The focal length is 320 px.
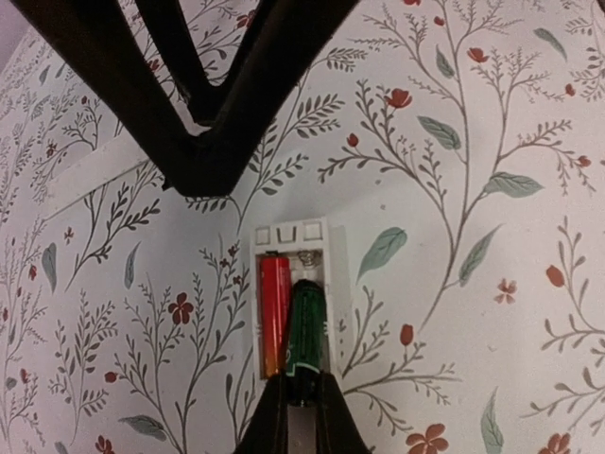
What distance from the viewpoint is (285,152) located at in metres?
0.148

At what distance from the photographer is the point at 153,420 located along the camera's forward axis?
128 mm

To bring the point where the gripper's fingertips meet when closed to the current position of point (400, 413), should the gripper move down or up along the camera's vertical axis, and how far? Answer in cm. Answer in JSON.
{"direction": "down", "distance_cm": 2.3}

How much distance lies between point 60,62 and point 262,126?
32.6 cm

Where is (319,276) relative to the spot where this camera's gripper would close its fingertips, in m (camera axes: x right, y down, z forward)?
(0.007, -0.033, 0.018)

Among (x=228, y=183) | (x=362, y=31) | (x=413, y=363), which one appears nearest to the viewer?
(x=228, y=183)

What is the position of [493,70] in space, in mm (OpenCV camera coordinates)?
(101, -80, 135)

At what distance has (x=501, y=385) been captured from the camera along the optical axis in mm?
101

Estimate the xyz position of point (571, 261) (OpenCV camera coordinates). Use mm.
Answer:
(117, 17, 105)

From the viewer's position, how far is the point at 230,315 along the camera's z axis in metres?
0.133

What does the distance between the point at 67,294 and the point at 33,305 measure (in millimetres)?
44

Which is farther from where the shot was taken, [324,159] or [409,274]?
[324,159]

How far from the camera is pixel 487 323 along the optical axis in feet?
0.358

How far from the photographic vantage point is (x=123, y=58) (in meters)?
0.049

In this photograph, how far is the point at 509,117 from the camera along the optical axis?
0.416 feet

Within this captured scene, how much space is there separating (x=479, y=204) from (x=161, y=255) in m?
0.149

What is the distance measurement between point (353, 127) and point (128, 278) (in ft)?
0.445

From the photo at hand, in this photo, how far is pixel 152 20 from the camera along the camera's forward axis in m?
0.079

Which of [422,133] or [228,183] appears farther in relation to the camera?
[422,133]

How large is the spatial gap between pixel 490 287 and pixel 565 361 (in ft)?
0.169

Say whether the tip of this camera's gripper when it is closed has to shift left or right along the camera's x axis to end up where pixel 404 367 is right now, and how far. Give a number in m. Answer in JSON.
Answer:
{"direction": "right", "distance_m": 0.040}

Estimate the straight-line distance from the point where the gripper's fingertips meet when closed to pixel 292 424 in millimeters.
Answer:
38

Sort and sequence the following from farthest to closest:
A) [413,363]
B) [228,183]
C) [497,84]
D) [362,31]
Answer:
[362,31]
[497,84]
[413,363]
[228,183]

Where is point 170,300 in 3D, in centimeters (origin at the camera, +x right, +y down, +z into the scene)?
(-6.1, 3.6, 14.2)

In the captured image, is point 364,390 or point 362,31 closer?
point 364,390

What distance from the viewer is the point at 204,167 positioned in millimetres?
77

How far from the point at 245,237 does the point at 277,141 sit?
48mm
